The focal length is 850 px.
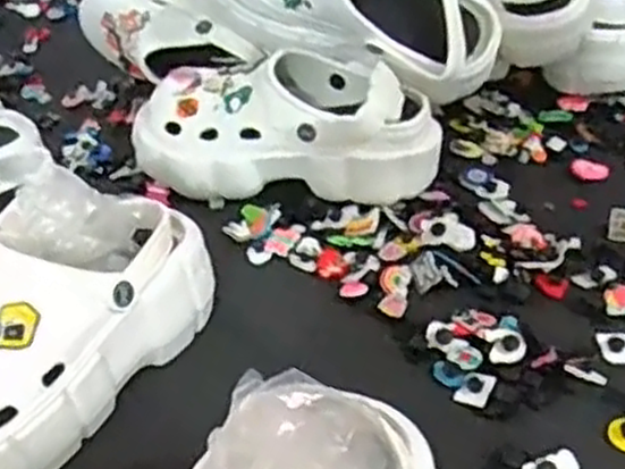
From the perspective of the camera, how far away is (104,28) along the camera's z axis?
2.772 ft

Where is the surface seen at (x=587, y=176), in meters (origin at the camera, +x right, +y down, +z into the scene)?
(0.233, -0.049, 0.725)

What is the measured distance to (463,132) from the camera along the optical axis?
30.99 inches

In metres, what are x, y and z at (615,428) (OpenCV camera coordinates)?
(0.180, 0.115, 0.510)

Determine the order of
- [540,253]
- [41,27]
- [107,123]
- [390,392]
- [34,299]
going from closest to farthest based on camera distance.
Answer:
[34,299]
[390,392]
[540,253]
[107,123]
[41,27]

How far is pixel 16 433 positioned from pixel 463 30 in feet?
1.499

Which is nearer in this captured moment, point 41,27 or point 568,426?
point 568,426

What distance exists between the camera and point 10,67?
94.9 centimetres

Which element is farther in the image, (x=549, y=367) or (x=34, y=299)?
(x=549, y=367)

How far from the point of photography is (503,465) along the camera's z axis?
496 millimetres

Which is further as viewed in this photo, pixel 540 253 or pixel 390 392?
pixel 540 253

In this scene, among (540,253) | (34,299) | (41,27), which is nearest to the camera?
(34,299)

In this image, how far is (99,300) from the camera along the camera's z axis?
1.683 ft

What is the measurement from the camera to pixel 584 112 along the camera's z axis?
80.0 cm

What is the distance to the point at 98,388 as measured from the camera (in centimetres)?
51.7

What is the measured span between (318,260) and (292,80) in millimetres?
185

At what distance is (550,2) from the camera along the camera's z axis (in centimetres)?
71.8

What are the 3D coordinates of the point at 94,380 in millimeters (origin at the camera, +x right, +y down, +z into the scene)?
(-132, 88, 514)

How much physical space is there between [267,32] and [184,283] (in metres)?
0.272

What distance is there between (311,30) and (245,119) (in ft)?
0.308

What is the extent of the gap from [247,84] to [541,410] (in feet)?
1.150

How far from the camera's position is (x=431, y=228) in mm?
664

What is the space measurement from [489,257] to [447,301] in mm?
55
